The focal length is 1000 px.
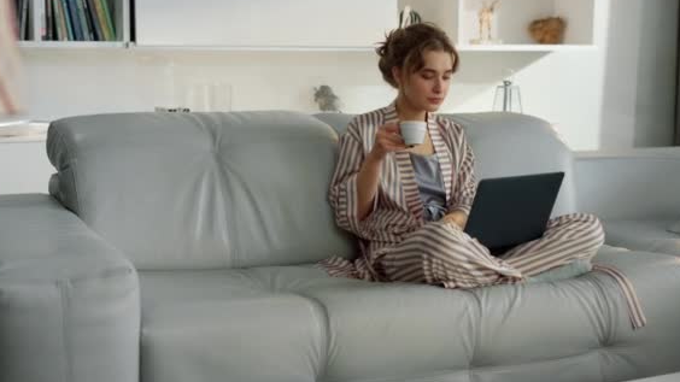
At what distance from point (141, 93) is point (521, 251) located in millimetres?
2172

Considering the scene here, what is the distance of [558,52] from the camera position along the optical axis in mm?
4757

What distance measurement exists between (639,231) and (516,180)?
922 millimetres

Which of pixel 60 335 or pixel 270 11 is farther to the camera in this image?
pixel 270 11

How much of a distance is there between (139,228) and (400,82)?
2.59ft

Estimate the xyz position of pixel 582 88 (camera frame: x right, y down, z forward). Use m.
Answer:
(1.17, -0.49, 4.81)

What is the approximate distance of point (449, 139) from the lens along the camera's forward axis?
2762mm

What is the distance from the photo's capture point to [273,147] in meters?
2.69

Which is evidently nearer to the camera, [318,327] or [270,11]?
[318,327]

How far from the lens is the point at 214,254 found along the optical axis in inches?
100

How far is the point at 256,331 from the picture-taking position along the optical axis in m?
2.02

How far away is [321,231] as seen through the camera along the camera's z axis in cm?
266

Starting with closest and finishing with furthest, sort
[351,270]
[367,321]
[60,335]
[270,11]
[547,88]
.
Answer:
[60,335], [367,321], [351,270], [270,11], [547,88]

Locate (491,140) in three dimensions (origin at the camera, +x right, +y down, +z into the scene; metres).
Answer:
(0.44, -0.15, 2.90)

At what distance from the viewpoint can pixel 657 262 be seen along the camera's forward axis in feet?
8.38

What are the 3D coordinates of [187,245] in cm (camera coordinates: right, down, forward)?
(-38, 14, 252)

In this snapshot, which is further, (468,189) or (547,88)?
(547,88)

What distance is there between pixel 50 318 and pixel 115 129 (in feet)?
3.06

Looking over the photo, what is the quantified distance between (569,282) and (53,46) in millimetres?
2238

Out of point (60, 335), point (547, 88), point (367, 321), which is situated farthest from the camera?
point (547, 88)

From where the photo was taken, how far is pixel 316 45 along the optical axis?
4.10 m

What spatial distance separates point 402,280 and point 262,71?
83.5 inches

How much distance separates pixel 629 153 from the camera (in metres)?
3.46
